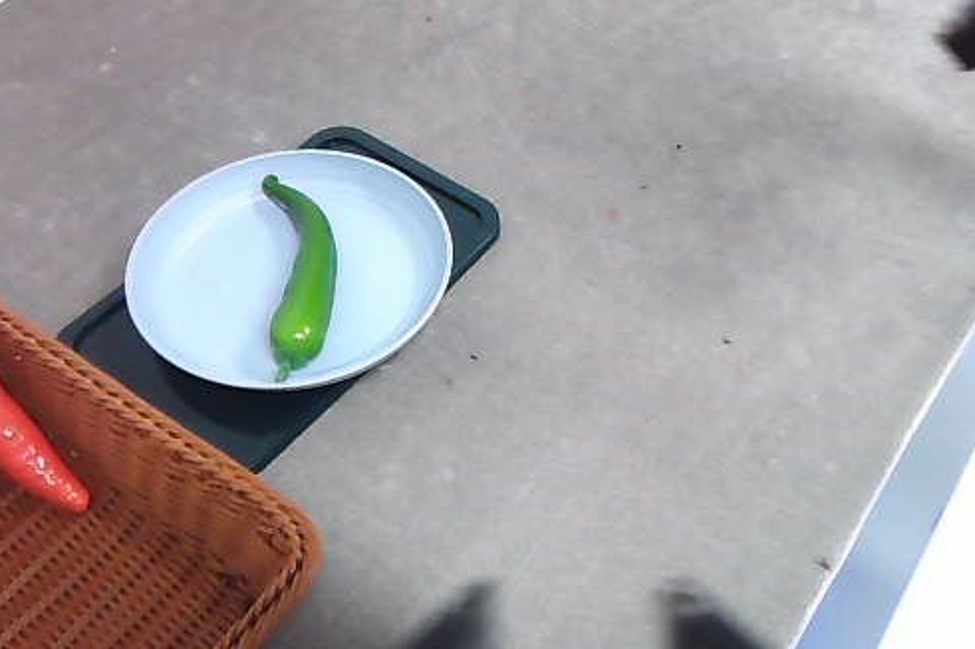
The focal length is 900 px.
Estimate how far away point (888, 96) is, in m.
0.739
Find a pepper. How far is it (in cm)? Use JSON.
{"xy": [298, 326], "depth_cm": 55.1}
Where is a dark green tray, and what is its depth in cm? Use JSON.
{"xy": [251, 425], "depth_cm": 53.6}
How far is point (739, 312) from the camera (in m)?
0.609
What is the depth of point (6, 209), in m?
0.622
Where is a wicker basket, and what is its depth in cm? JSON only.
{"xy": [86, 630], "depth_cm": 45.7}
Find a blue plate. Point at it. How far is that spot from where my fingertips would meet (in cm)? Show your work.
Where the fingertips would meet: at (588, 644), depth ≈ 12.3 cm
Blue plate: at (211, 259), depth ≈ 60.4 cm
Ahead = object depth − fingertip depth = 60.4 − 12.3 = 48.1 cm
Right of the fingertips ≈ -24.7 cm
Down from the fingertips ≈ -14.3 cm
Total distance = √(ahead² + right² + down²) = √(48.1² + (-24.7)² + (-14.3)²) = 55.9 cm
